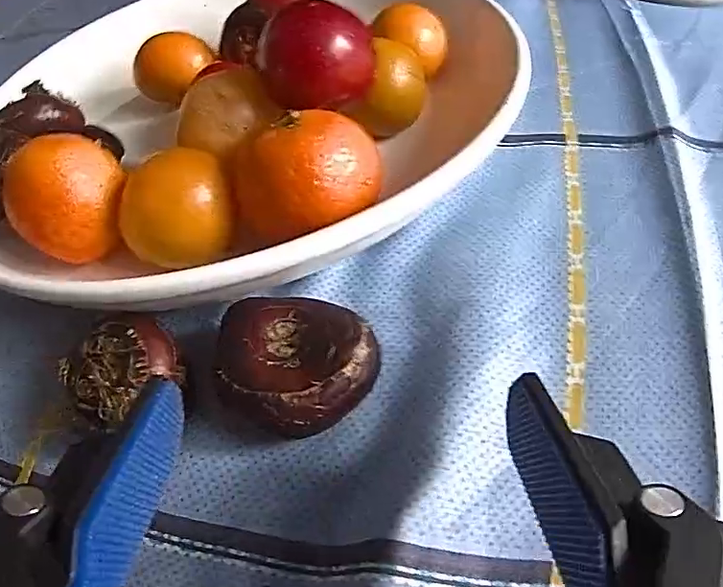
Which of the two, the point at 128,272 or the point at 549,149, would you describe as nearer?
the point at 128,272

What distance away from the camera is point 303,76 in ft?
0.57

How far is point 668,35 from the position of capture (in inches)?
10.56

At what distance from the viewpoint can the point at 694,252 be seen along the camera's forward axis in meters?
0.17

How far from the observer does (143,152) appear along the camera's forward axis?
249 mm

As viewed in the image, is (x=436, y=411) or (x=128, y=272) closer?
(x=436, y=411)

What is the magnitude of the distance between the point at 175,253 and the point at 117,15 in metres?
0.21

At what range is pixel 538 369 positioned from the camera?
15.8 cm

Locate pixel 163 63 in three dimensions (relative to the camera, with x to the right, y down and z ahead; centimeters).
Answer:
(-9.1, -10.4, 24.5)

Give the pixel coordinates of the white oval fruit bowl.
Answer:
(477, 115)

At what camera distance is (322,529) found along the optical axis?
13.8 cm

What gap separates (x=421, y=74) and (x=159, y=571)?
0.614 ft

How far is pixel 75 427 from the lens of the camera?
0.539 feet

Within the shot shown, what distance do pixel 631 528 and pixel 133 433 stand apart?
0.263 feet

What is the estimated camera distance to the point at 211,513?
0.472ft

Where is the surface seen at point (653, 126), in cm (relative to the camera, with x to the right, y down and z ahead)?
(12.2, -6.7, 21.7)

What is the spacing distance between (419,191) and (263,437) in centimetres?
7.8

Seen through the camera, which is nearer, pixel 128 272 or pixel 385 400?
pixel 385 400
